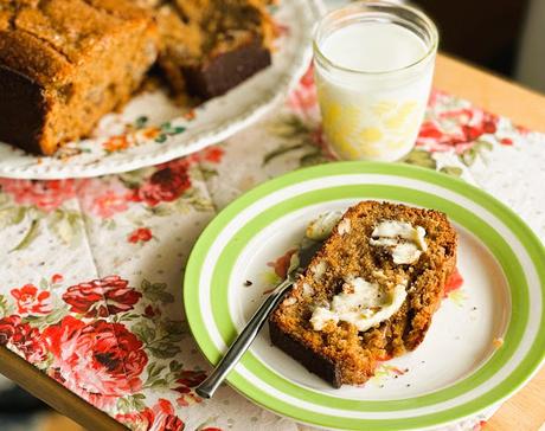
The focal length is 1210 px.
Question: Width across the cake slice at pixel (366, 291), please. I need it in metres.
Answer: 0.077 metres.

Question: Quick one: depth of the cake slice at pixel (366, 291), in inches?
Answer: 23.5 inches.

